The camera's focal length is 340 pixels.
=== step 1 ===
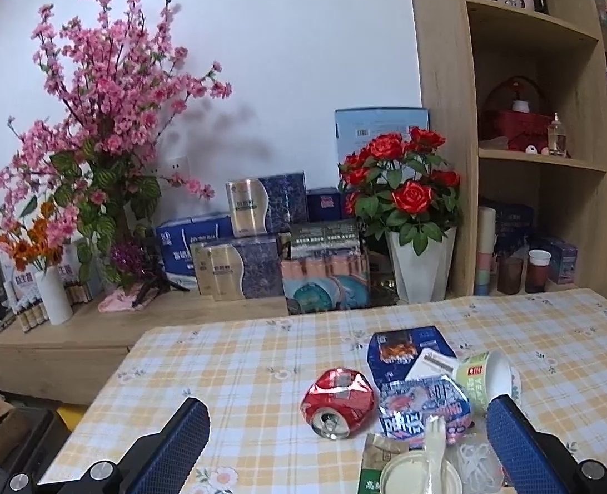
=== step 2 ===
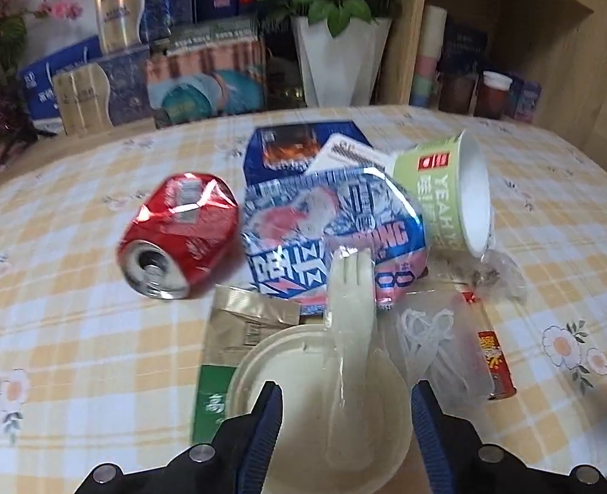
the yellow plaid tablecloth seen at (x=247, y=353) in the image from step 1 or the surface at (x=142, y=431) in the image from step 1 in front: surface at (x=142, y=431) in the image from step 1
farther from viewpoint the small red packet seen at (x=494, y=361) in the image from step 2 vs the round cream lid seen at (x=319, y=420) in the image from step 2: small red packet
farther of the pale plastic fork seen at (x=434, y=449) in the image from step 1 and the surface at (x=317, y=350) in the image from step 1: surface at (x=317, y=350) in the image from step 1
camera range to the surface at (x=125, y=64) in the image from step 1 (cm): 88.1
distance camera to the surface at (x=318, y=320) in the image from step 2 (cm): 21.6
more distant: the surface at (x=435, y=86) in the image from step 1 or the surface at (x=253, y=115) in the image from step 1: surface at (x=253, y=115) in the image from step 1
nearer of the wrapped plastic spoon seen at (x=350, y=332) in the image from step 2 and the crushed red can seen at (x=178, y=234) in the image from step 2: wrapped plastic spoon
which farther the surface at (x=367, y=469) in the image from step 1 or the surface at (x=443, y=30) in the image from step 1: surface at (x=443, y=30) in the image from step 1
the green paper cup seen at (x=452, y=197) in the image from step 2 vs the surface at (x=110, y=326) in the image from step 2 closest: green paper cup seen at (x=452, y=197) in the image from step 2
